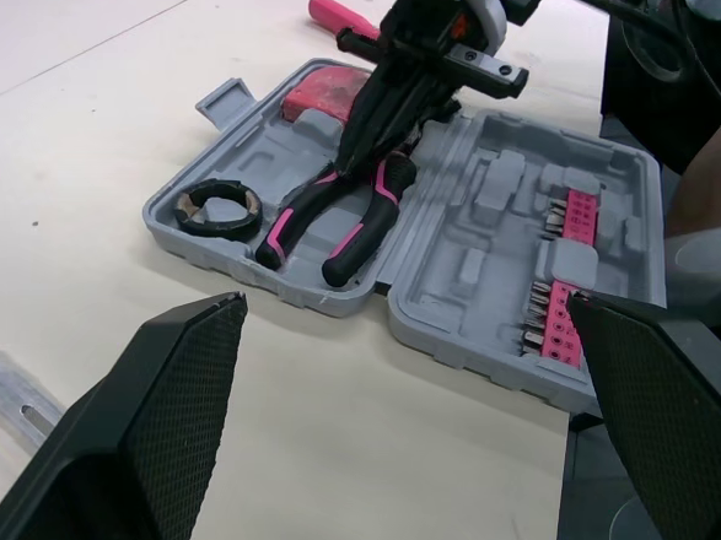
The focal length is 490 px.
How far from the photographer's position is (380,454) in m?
0.185

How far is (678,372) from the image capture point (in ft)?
0.217

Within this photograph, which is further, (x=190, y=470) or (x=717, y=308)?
(x=717, y=308)

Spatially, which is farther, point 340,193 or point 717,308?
point 717,308

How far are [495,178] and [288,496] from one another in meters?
0.201

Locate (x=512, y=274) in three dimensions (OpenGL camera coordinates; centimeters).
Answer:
(7.5, -0.2, -23.8)

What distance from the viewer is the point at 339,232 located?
0.254m

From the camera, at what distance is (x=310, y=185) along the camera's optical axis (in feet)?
0.857

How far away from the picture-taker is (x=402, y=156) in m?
0.269

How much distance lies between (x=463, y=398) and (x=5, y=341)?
197 millimetres

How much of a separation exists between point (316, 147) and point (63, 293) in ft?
0.523

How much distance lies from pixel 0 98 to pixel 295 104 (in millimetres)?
203

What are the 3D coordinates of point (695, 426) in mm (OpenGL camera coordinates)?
(45, -21, -63)

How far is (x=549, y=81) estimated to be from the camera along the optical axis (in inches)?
16.31

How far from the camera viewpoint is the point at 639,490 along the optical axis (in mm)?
77

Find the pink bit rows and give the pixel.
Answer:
(559, 319)

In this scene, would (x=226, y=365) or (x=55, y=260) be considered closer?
(x=226, y=365)

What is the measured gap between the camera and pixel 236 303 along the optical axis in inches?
3.90
